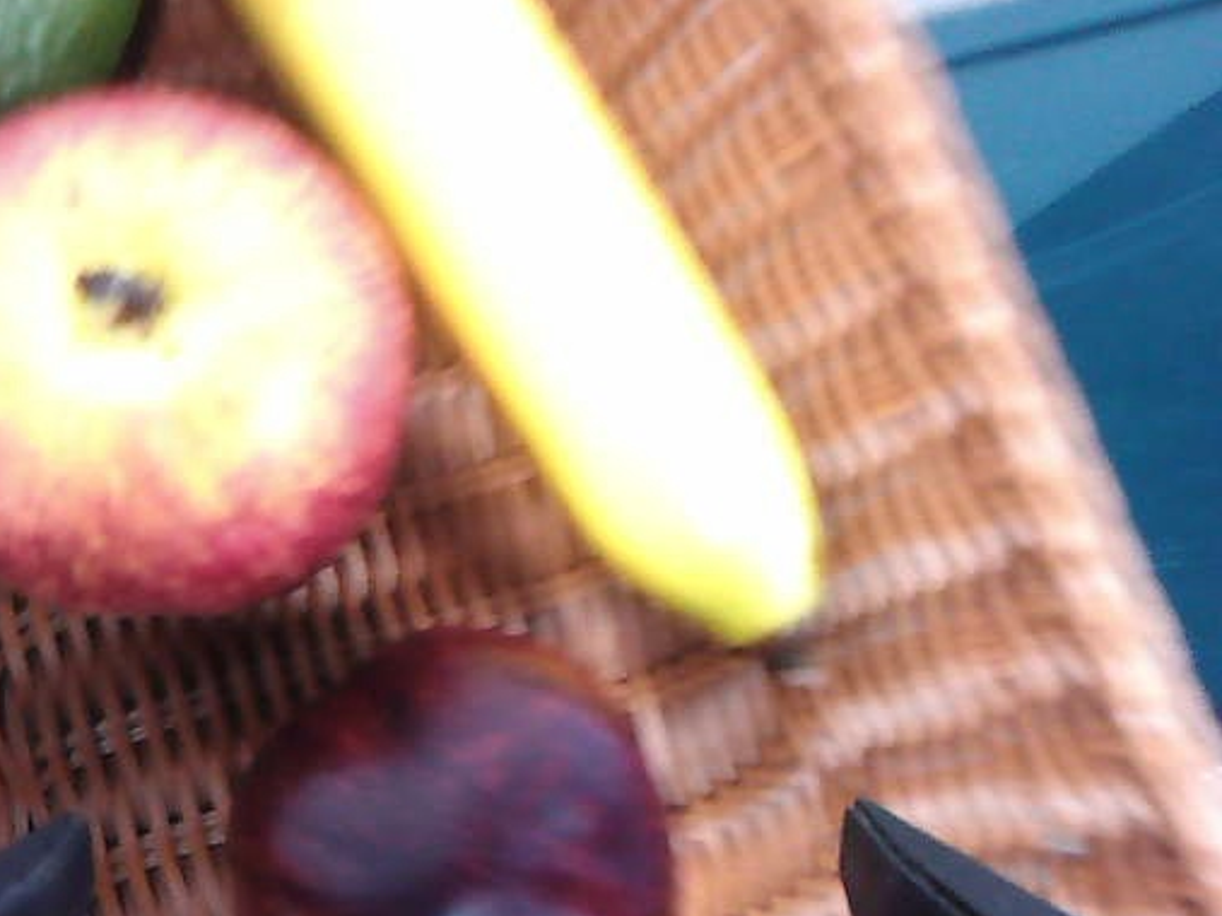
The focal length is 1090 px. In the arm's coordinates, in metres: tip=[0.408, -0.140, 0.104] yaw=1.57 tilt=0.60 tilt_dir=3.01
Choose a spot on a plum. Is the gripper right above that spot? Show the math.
Plum: pixel (456, 854)
Spot straight below the gripper: (476, 838)
Gap right in the image ≈ -0.002 m
Gap up in the image ≈ -0.002 m
Image right, in the arm's axes = (cos(yaw), sin(yaw)) = (cos(1.57), sin(1.57)) = (0.001, 1.000)
Image up, in the arm's axes = (-sin(yaw), cos(yaw)) = (-1.000, 0.001)
Move = gap right · image right + gap up · image up = -0.002 · (0.001, 1.000) + (-0.002) · (-1.000, 0.001) = (0.002, -0.002) m
New position = tip + move = (0.408, -0.140) + (0.002, -0.002) = (0.410, -0.142) m
Distance to move = √(0.002² + (-0.002)²) = 0.003 m
Lined up (within 0.02 m)? 0.003 < 0.02, so yes
